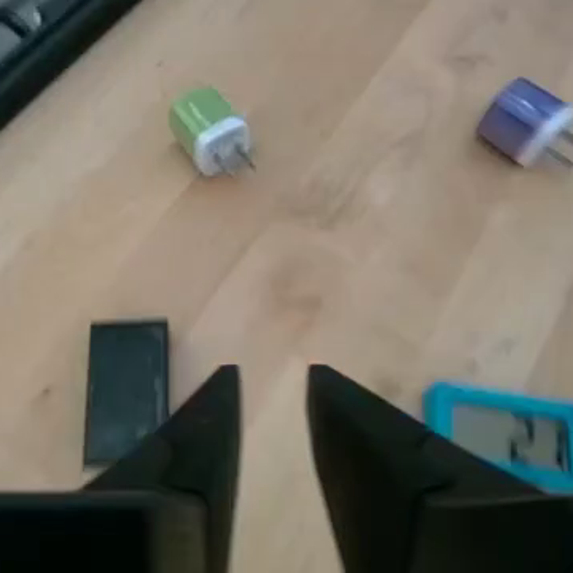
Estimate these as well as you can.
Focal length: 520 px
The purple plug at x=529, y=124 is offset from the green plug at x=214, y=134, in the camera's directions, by 156 mm to the right, 7 mm up and 4 mm forward.
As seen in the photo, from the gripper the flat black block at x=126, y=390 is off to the left.
